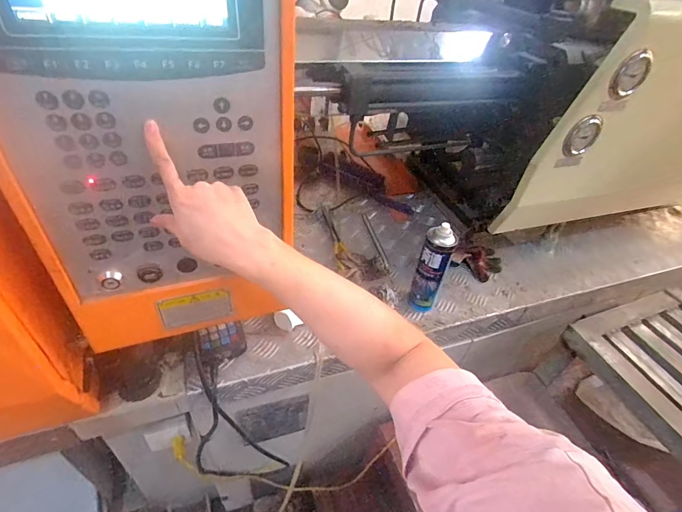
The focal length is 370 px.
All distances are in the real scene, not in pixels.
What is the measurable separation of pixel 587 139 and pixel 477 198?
1.158 feet

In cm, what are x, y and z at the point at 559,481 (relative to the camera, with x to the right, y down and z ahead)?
(12.9, 13.2, 22.0)

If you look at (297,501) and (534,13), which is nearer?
(534,13)

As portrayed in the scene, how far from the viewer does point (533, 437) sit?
0.257 meters

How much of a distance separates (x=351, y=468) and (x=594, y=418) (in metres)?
0.671

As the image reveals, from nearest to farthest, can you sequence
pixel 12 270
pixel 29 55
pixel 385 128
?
pixel 29 55
pixel 12 270
pixel 385 128

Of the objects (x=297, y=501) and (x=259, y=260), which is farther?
(x=297, y=501)

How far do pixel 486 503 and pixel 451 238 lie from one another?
1.808 ft

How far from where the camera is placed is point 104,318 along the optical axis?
1.618 feet

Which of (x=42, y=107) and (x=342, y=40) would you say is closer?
(x=42, y=107)

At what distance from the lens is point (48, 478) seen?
976 mm

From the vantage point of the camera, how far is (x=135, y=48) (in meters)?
0.327

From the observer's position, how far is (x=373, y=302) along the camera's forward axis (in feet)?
1.370

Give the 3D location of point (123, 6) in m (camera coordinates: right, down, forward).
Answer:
(-0.182, -0.208, 0.309)

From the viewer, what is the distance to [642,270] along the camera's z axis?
3.465 feet

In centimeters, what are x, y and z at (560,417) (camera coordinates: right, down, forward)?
(50.7, 37.1, 86.1)

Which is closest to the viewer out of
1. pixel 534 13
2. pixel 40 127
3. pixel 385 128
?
pixel 40 127

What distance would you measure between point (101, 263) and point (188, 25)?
0.938 ft

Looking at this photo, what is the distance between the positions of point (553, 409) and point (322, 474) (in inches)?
23.97

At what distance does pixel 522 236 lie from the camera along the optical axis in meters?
1.012

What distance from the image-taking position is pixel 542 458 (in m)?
0.238

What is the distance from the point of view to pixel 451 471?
11.22 inches

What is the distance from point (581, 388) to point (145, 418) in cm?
108.5
